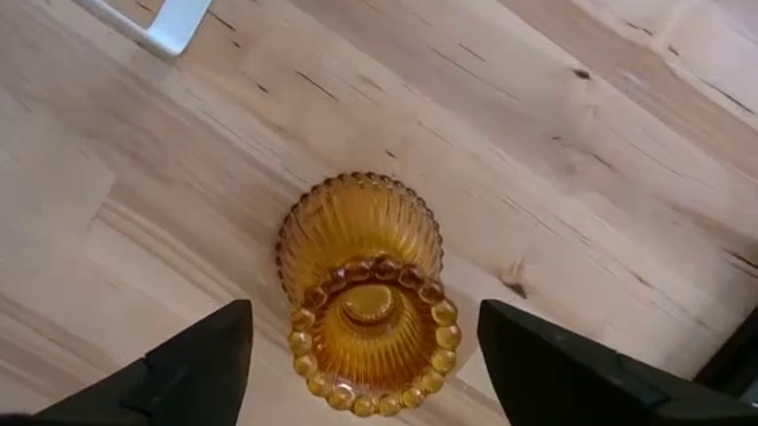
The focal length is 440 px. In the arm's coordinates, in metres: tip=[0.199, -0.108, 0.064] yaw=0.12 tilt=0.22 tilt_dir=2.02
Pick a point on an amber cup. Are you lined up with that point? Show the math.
Amber cup: at (373, 337)
Spot straight below the gripper: (376, 305)
Offset right in the picture ≈ -0.001 m
Offset up in the picture ≈ -0.008 m
Picture right, in the arm's axes = (cos(yaw), sin(yaw)) = (cos(0.12), sin(0.12)) = (0.993, 0.120)
Picture up, in the arm's axes = (-sin(yaw), cos(yaw)) = (-0.120, 0.993)
Move = offset right × picture right + offset up × picture up = -0.001 × (0.993, 0.120) + (-0.008) × (-0.120, 0.993) = (0.000, -0.008) m
Target = tip + move = (0.199, -0.108) + (0.000, -0.008) = (0.199, -0.116) m
Distance to move = √(0.000² + (-0.008)²) = 0.008 m
Lined up (within 0.02 m)? 0.008 < 0.02, so yes
